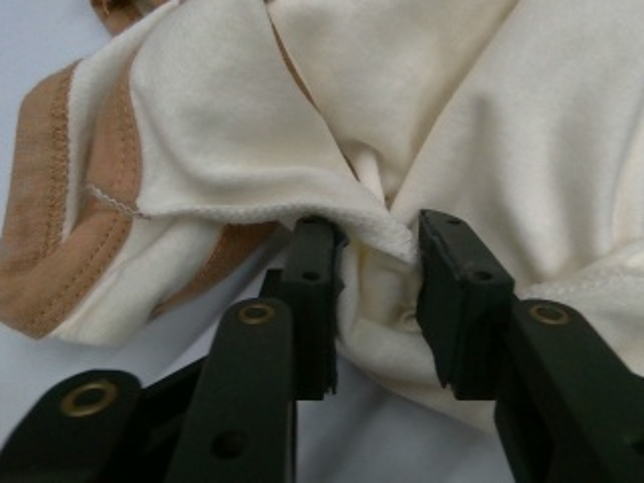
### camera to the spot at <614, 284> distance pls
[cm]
9.2 cm

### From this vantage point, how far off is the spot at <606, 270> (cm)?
9.4 cm

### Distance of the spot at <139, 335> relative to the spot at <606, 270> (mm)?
106 mm

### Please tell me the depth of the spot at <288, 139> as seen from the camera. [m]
0.099 m

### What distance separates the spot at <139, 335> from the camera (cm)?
10.2 cm

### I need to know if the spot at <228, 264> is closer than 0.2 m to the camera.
Yes

